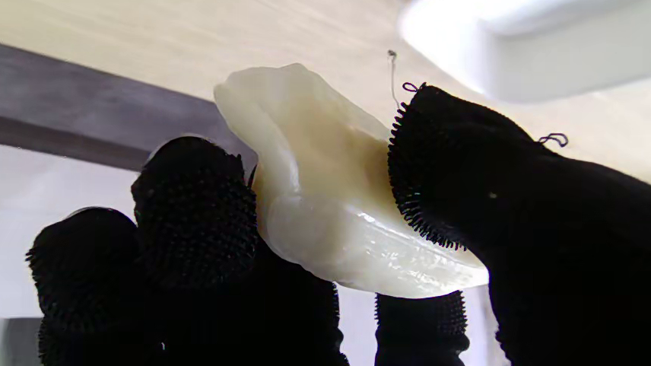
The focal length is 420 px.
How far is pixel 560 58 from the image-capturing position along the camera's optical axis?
0.294 meters

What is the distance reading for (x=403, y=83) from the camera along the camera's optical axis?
402 millimetres

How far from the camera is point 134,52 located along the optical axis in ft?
1.152

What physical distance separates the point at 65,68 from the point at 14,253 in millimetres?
163

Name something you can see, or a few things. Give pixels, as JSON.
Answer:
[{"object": "pale dumpling", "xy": [325, 189]}]

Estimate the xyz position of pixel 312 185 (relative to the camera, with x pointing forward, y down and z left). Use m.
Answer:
(0.088, 0.001, 0.003)

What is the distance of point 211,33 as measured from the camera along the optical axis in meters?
0.324

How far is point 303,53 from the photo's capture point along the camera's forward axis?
0.350 m

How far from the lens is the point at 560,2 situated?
0.272 meters

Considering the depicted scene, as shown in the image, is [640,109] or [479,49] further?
[640,109]

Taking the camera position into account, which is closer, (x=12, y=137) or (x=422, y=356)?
(x=422, y=356)

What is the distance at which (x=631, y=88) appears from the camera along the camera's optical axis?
1.328 feet

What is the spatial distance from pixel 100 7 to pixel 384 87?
24.7 cm

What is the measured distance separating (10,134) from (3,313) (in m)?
0.135

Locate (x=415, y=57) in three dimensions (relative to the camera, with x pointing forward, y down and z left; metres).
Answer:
(0.353, -0.104, -0.075)

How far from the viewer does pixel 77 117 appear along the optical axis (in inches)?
14.06

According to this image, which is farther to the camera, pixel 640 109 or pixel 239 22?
pixel 640 109

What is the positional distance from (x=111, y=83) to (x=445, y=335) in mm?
377
